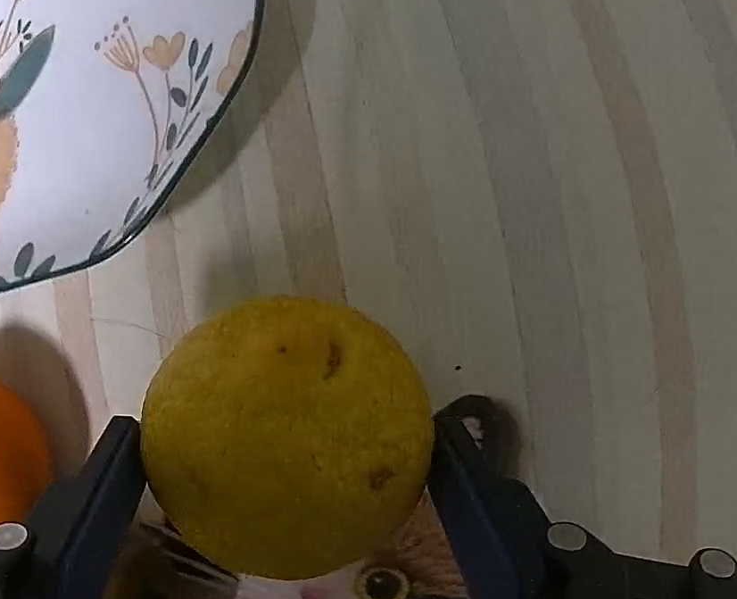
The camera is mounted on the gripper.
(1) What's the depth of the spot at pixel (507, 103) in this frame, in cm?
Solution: around 14 cm
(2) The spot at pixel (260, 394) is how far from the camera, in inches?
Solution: around 3 in
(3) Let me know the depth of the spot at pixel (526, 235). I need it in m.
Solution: around 0.14 m
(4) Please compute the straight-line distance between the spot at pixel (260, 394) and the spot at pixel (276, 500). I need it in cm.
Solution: around 2 cm
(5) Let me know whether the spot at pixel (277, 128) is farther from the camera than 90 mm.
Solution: yes
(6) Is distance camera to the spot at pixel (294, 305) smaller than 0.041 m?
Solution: no
